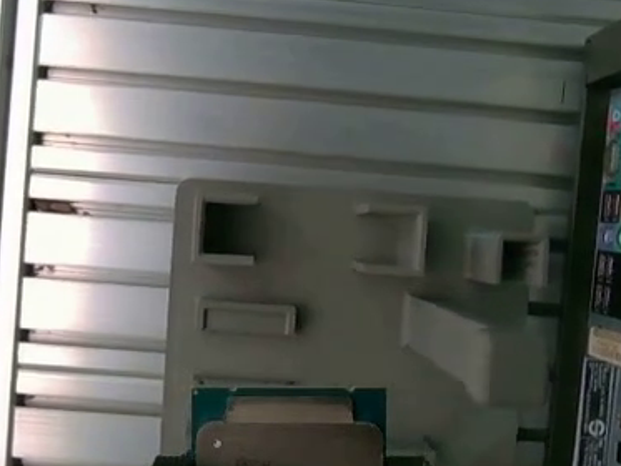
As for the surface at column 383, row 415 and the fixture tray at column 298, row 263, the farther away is the fixture tray at column 298, row 263.
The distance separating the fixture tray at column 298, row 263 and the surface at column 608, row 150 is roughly 190 millimetres.
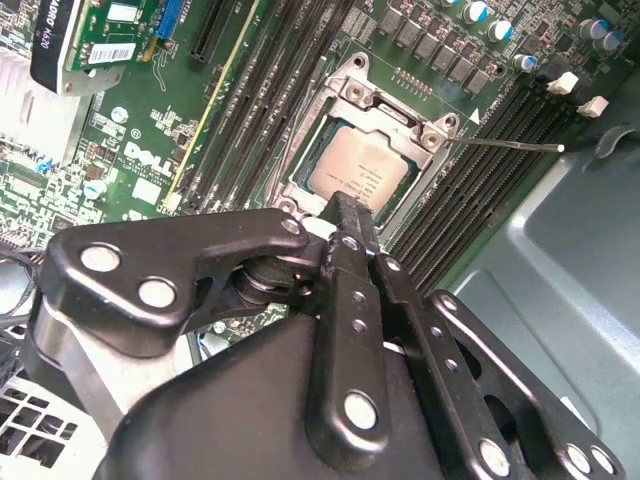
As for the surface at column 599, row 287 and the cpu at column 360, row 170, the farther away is the cpu at column 360, row 170.
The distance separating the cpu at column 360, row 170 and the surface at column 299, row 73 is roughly 58 millimetres.
